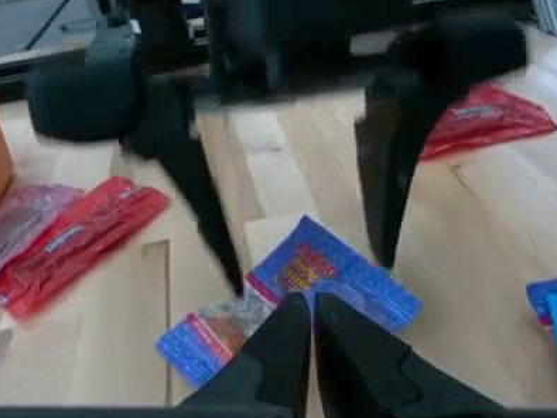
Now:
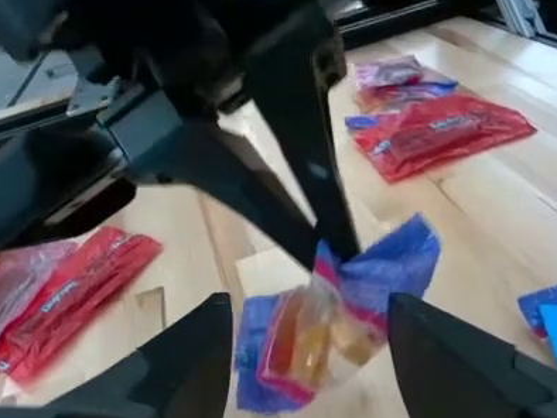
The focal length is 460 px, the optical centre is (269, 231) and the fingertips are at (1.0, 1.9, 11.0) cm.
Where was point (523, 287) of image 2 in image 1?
[533, 275]
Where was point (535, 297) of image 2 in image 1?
[543, 286]
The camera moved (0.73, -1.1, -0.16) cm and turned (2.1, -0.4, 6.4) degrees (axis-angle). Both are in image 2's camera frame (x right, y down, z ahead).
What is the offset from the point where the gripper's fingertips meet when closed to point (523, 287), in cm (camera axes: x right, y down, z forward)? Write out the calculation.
Same point in image 1: (533, 275)
Lens distortion: small
Corrected for the turn = (533, 275) rotated by (-2.1, 0.4, -6.4) degrees = (542, 262)
Disparity in y = 262 − 287 = -25 px
Pixels from centre = 262 − 231 = 31 px
Depth = (focal length × move down − pixels from centre × move ahead) / disparity = (460 × (-1.1) − 31 × (-0.16)) / (-25) = (-506 − (-4.96)) / (-25) = -501.04 / (-25) = 20.0 cm
Right of the camera ≈ 11.2 cm
Down from the camera ≈ 2.5 cm
Offset = (right, down, depth) − fingertips = (11.2, 2.5, 20.0) − (1.0, 1.9, 11.0) = (10.2, 0.6, 9.0) cm
Between the fingers? no
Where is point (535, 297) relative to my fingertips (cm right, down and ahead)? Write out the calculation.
Same point in image 1: (543, 286)
Lens distortion: small
Corrected for the turn = (543, 286) rotated by (-2.1, 0.4, -6.4) degrees = (554, 272)
Disparity in y = 272 − 297 = -25 px
Pixels from centre = 272 − 231 = 41 px
Depth = (focal length × move down − pixels from centre × move ahead) / disparity = (460 × (-1.1) − 41 × (-0.16)) / (-25) = (-506 − (-6.56)) / (-25) = -499.44 / (-25) = 20.0 cm
Right of the camera = (x − centre x) × depth / focal length = (535 − 269) × 20.0 / 460 = 11.6 cm
Down from the camera = (y − centre y) × depth / focal length = (297 − 231) × 20.0 / 460 = 2.9 cm
Offset = (right, down, depth) − fingertips = (11.6, 2.9, 20.0) − (1.0, 1.9, 11.0) = (10.6, 1.0, 9.0) cm
Between the fingers? no
